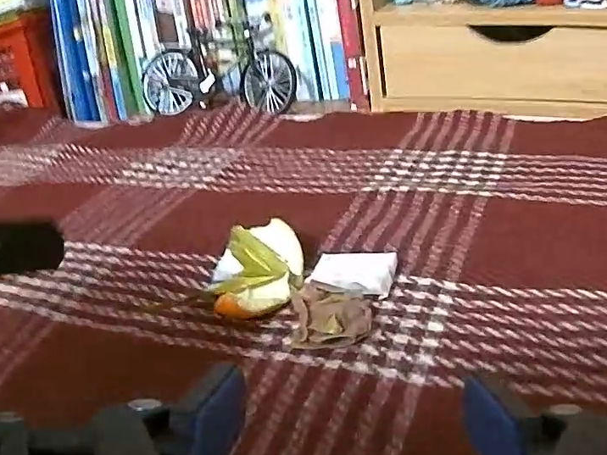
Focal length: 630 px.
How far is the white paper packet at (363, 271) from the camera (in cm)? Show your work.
Physical span ≈ 4.3 cm
Endpoints: (316, 264), (395, 276)
Span in pixels = sqrt((395 - 316)^2 + (276 - 264)^2) = 80 px
Distance from the camera = focal length * physical span / span in pixels = 630 * 4.3 / 80 = 33.9 cm
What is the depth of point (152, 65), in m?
0.629
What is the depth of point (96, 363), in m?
0.290
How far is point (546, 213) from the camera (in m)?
0.364
